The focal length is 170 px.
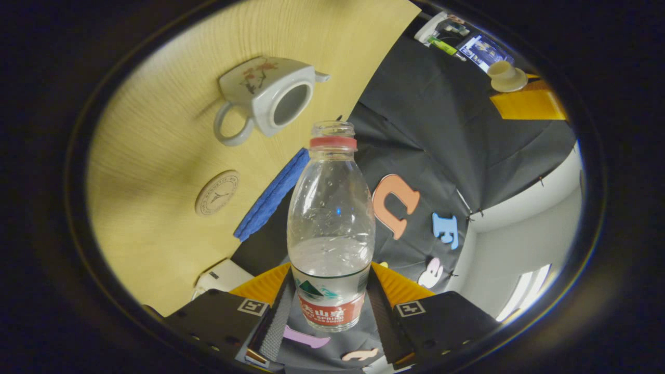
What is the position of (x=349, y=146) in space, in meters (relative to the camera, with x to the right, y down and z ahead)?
(0.013, -0.043, 0.108)

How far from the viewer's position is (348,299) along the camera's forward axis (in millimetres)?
110

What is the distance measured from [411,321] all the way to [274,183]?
445 millimetres

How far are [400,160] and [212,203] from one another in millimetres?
751

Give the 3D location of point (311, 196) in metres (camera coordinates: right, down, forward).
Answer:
(-0.011, -0.005, 0.104)

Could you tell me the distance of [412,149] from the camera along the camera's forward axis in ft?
2.350

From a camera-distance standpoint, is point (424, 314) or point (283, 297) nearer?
point (424, 314)

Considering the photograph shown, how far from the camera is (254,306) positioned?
0.067 meters

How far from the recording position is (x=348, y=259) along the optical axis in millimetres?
104

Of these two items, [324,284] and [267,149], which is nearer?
[324,284]

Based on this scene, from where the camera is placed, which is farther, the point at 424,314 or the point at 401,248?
the point at 401,248

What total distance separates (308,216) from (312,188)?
0.020 metres

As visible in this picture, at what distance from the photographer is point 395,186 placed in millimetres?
766

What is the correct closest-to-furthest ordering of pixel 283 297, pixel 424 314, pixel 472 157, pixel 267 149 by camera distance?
pixel 424 314
pixel 283 297
pixel 267 149
pixel 472 157

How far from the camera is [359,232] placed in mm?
105

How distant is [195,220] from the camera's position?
0.725 feet

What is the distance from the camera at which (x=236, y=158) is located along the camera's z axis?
232 mm

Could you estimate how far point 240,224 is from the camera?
0.416m

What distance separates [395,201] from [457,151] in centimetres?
48.1

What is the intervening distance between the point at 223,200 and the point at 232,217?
0.097 metres

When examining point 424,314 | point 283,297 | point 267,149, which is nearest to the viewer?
point 424,314

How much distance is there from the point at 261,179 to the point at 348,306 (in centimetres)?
34.9

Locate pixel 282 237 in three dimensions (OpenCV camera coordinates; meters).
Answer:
(-0.185, 0.154, 0.646)
